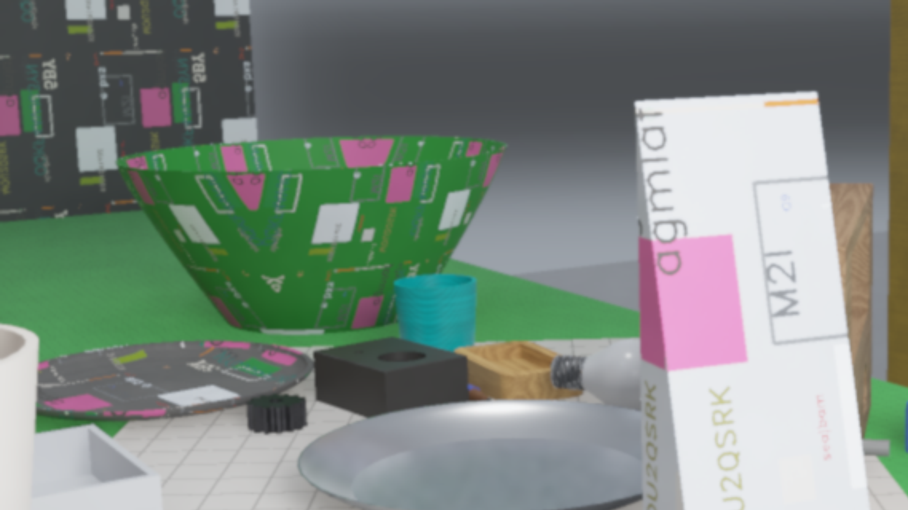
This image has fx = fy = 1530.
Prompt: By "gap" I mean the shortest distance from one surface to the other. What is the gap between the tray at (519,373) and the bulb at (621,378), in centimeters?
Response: 0.7

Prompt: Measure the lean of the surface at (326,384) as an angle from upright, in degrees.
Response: 0

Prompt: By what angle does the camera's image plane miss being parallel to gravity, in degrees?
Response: 9

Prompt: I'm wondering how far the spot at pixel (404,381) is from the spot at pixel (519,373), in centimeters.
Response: 6.1

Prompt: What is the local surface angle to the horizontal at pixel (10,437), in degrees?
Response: 83

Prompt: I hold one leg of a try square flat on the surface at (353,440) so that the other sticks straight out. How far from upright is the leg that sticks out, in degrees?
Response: 32

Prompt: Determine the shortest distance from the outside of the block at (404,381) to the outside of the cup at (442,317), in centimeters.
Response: 2.7

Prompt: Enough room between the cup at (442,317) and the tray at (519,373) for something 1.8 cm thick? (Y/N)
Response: N

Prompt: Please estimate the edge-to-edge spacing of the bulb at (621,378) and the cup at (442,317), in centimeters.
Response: 9.3

